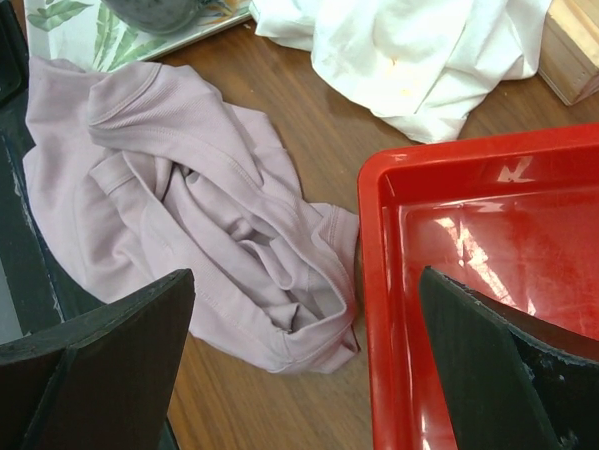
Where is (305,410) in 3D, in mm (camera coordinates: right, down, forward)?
(5, 143, 301)

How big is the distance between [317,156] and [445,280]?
22.1 centimetres

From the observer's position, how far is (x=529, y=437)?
0.07 meters

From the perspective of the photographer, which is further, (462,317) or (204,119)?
(204,119)

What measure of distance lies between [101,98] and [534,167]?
301mm

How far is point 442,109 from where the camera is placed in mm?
290

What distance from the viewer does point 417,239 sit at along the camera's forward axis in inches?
11.46

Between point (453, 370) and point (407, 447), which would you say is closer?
point (453, 370)

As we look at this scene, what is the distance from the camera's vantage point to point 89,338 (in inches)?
3.23

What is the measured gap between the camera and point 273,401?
0.31 metres

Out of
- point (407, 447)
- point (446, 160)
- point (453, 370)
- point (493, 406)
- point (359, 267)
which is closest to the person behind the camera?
point (493, 406)

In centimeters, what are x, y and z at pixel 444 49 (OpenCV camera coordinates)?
(10.5, -12.7, 28.2)

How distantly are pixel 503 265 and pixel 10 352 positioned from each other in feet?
0.92

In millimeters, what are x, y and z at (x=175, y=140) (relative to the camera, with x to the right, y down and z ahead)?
(-99, -68, 318)

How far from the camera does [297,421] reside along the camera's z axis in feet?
0.99

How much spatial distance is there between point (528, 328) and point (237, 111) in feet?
0.96

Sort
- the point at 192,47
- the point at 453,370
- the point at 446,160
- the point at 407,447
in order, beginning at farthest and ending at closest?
the point at 192,47 → the point at 407,447 → the point at 446,160 → the point at 453,370

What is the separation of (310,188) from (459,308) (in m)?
0.23

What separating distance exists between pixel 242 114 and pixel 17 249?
0.906 feet

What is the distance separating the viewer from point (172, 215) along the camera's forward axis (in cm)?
31.1

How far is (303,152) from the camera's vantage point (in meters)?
0.33

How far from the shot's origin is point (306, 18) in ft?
1.01
